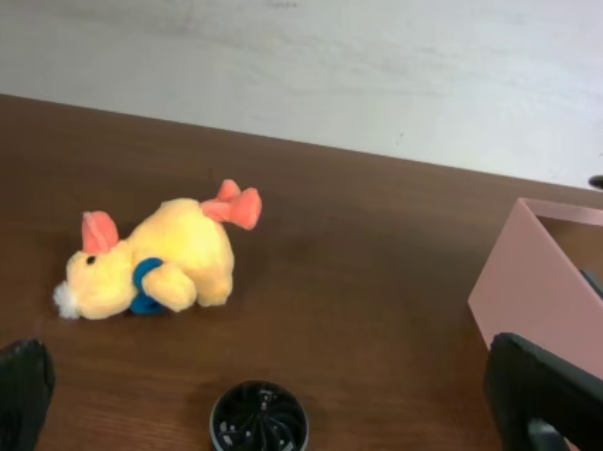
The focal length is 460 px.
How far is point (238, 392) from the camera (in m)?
0.248
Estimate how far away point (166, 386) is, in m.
0.274
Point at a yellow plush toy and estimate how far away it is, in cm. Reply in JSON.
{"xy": [146, 273], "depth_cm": 29.2}
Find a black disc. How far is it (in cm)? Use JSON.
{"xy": [259, 422], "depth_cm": 23.1}
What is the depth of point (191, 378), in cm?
28.1
